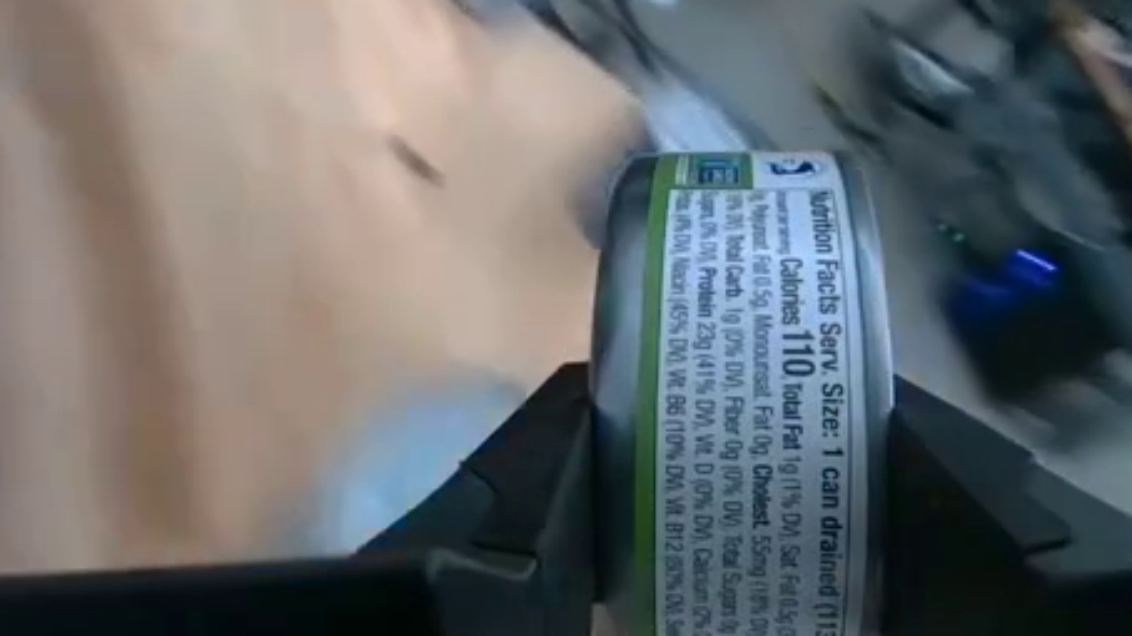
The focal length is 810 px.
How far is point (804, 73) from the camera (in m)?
2.988
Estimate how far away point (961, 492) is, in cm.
7.1
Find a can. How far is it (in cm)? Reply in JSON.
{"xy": [741, 372], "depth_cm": 8.8}
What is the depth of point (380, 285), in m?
0.493
